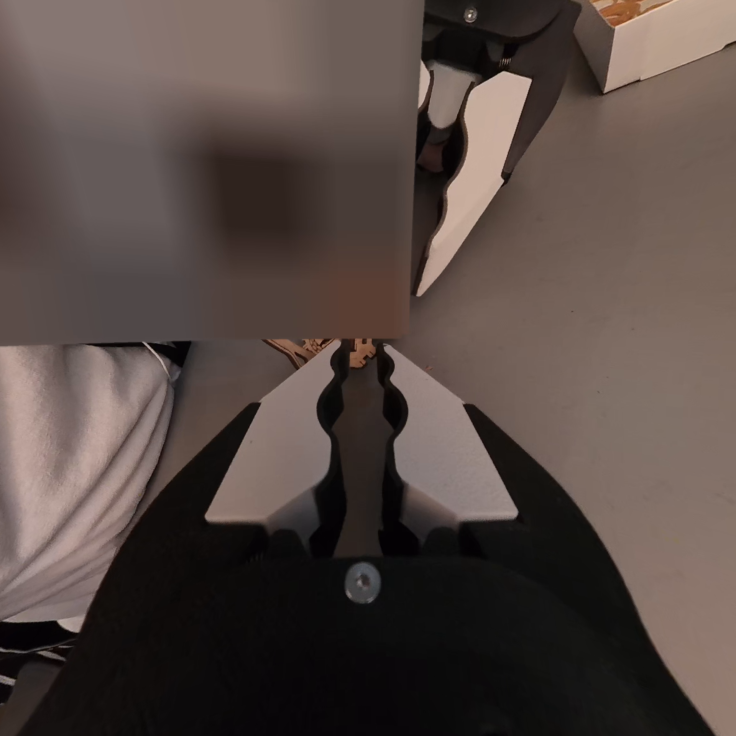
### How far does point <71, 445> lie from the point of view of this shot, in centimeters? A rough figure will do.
19 centimeters

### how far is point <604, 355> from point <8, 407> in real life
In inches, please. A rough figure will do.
12 inches

